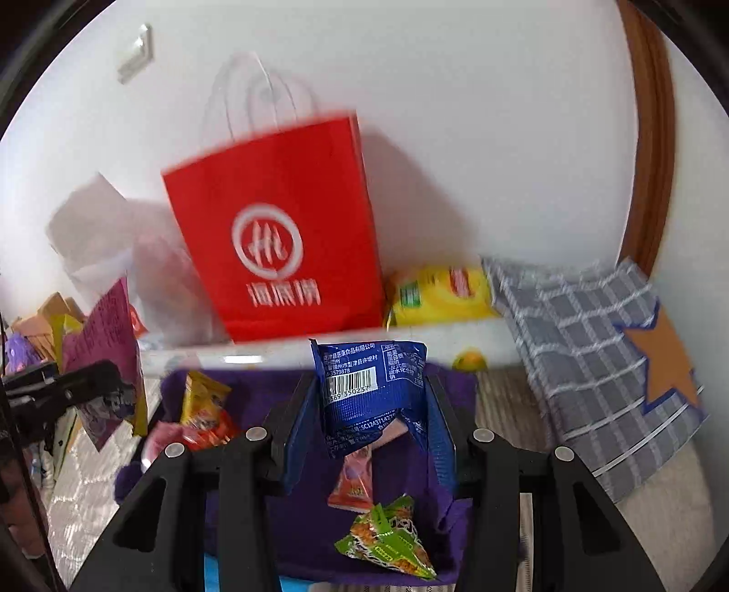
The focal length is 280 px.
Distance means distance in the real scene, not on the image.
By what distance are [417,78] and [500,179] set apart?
0.17m

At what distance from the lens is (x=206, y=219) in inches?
10.34

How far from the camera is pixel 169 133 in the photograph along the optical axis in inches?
10.70

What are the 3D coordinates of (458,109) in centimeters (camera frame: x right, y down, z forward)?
(10.9, -24.6, 26.7)

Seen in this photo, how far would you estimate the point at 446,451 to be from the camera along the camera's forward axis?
0.08 metres

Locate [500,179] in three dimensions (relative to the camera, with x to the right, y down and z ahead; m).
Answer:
(0.175, -0.176, 0.320)

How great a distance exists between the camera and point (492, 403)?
0.858ft

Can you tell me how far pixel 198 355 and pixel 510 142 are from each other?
1.614 ft

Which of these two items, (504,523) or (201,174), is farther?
(201,174)

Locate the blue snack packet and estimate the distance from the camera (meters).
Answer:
(372, 387), 0.107 meters

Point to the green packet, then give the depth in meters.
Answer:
(387, 542), 0.122 meters

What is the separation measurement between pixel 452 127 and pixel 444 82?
62 millimetres

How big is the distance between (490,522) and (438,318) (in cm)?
28.8

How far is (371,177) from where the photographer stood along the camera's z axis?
334 millimetres

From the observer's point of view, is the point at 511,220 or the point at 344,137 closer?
the point at 344,137

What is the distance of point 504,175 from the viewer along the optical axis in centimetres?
31.6

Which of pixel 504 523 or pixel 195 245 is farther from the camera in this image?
pixel 195 245

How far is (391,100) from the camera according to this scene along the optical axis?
267mm

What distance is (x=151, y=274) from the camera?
0.968 ft
